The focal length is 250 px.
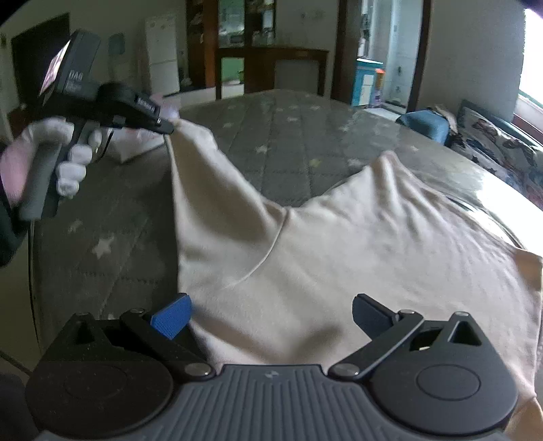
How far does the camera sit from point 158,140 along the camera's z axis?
0.35m

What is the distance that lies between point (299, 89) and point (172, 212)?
8.277ft

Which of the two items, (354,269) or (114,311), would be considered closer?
(114,311)

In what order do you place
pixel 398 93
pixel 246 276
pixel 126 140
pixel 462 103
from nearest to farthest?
pixel 246 276 → pixel 126 140 → pixel 462 103 → pixel 398 93

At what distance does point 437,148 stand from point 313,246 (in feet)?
1.34

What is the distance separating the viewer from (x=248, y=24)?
2289 mm

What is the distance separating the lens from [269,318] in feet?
0.49

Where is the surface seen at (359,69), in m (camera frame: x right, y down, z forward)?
(1.004, -1.893, 2.300)

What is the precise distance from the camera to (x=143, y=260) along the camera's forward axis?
188 mm

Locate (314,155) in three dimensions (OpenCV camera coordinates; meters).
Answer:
(0.058, -0.108, 0.328)

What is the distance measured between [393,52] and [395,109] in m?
1.01

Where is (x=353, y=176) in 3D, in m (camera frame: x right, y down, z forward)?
(0.094, -0.067, 0.273)

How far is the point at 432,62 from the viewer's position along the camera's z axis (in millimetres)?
1243

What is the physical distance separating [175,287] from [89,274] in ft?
0.28

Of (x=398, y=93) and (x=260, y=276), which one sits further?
(x=398, y=93)

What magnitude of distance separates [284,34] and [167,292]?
2.84 metres

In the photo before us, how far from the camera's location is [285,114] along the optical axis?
1.528ft

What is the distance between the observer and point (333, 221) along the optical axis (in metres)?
0.22

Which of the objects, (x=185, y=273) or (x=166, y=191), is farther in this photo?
(x=166, y=191)

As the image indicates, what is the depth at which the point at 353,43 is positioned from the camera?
173.9 centimetres

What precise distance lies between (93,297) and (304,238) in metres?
0.18

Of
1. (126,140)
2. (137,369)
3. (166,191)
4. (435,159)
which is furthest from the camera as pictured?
(435,159)

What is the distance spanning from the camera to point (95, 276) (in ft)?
0.56
